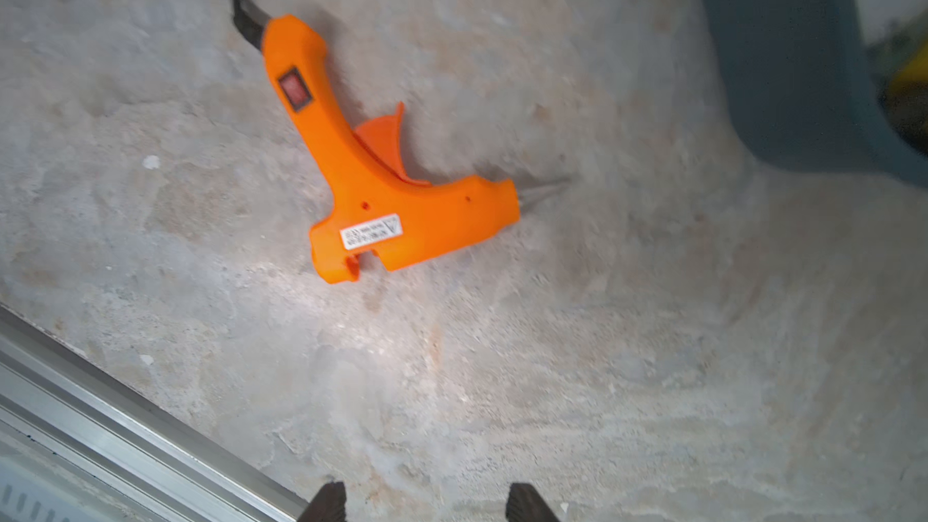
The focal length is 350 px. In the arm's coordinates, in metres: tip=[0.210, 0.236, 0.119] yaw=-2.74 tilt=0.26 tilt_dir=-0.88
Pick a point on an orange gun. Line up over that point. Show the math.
Orange gun: pixel (375, 176)
Where the gripper would land: (442, 351)
Error right in the picture ≈ -0.031 m
Error up in the picture ≈ 0.087 m
Picture right, in the arm's axes = (cos(yaw), sin(yaw)) = (cos(-2.74), sin(-2.74)) = (-0.920, -0.391)
Picture up, in the arm's axes = (-sin(yaw), cos(yaw)) = (0.391, -0.920)
Move = error right × picture right + error up × picture up = -0.031 × (-0.920, -0.391) + 0.087 × (0.391, -0.920) = (0.063, -0.068) m
Goal = tip + move = (0.210, 0.236) + (0.063, -0.068) = (0.273, 0.168) m
Distance to move = √(0.063² + (-0.068)²) = 0.093 m
Lined up before moving (within 0.02 m)? 0.093 ≥ 0.02, so no
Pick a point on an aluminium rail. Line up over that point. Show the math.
Aluminium rail: pixel (107, 428)
Where the gripper would land: (442, 351)
Error right in the picture ≈ -0.223 m
Error up in the picture ≈ -0.059 m
Picture right, in the arm's axes = (cos(yaw), sin(yaw)) = (cos(-2.74), sin(-2.74)) = (-0.920, -0.391)
Picture up, in the arm's axes = (-sin(yaw), cos(yaw)) = (0.391, -0.920)
Move = error right × picture right + error up × picture up = -0.223 × (-0.920, -0.391) + (-0.059) × (0.391, -0.920) = (0.182, 0.141) m
Goal = tip + move = (0.210, 0.236) + (0.182, 0.141) = (0.392, 0.377) m
Distance to move = √(0.182² + 0.141²) = 0.230 m
Lined up before moving (within 0.02 m)? 0.230 ≥ 0.02, so no
